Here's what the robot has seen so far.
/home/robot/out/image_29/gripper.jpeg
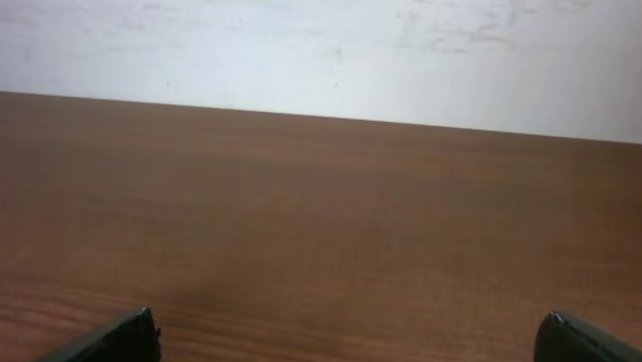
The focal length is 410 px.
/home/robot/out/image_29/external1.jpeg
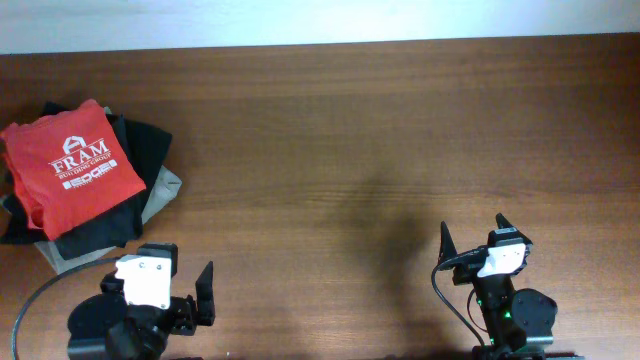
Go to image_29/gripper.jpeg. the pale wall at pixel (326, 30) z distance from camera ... 57.3 centimetres
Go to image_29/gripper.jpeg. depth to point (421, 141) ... 57.5 centimetres
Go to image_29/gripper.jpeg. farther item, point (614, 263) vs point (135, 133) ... point (135, 133)
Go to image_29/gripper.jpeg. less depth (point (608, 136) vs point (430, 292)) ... point (430, 292)
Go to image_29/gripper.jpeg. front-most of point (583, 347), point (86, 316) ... point (583, 347)
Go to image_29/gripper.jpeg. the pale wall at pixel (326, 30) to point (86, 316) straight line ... 44.4 centimetres
